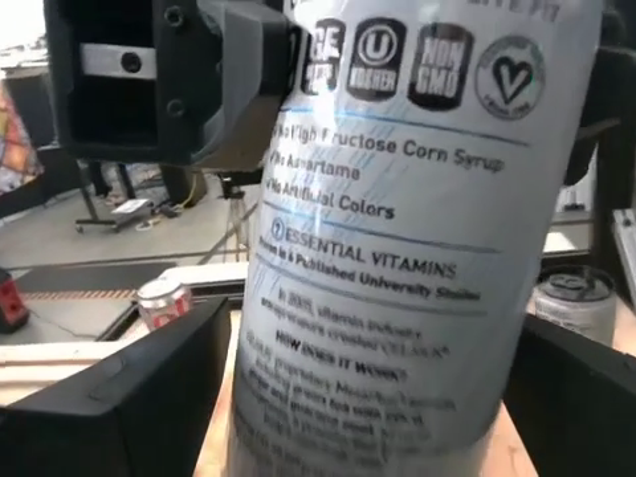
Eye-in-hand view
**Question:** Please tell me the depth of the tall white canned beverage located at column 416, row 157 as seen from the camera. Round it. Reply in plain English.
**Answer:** The camera's distance to the tall white canned beverage located at column 416, row 157 comes out to 2 in.

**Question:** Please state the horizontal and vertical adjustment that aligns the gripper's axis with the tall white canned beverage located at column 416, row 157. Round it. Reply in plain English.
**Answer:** The horizontal and vertical correction to target the tall white canned beverage located at column 416, row 157 is 0 in right and 2 in up.

